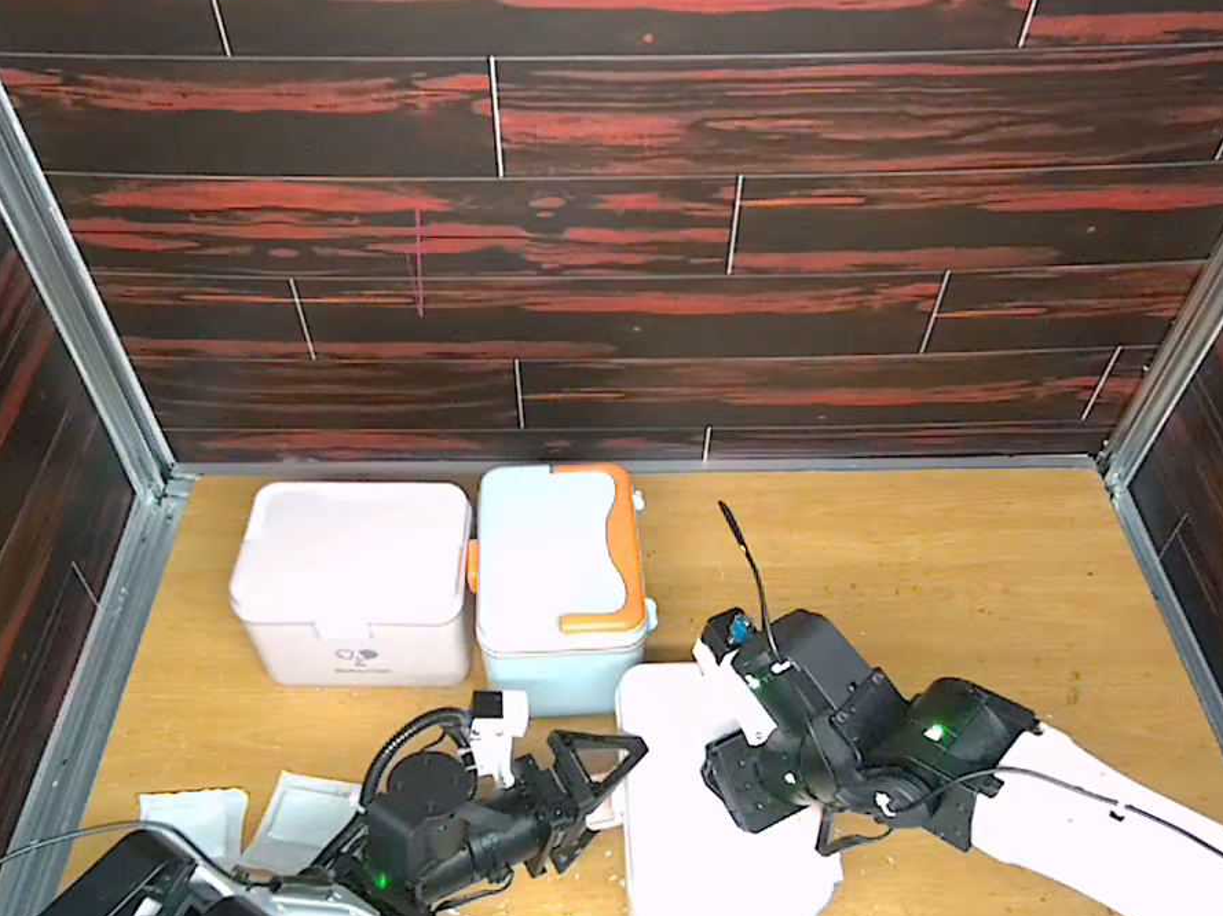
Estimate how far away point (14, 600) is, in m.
0.977
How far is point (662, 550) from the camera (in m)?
1.151
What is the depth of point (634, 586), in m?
0.922
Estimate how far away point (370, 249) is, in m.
1.004
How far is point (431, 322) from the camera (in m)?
1.078
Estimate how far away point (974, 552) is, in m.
1.142
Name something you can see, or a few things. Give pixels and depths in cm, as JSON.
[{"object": "pink medicine chest box", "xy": [336, 585], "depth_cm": 93.1}]
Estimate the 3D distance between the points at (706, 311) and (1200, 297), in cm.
51.2
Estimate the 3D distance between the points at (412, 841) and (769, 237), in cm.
67.1
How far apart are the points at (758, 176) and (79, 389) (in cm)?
76.3
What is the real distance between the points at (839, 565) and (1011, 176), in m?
0.426
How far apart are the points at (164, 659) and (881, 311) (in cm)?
84.4
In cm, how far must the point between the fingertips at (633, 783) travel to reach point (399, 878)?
21.9
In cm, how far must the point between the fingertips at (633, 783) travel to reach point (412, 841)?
22.8
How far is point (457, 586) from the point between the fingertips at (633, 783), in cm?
24.9
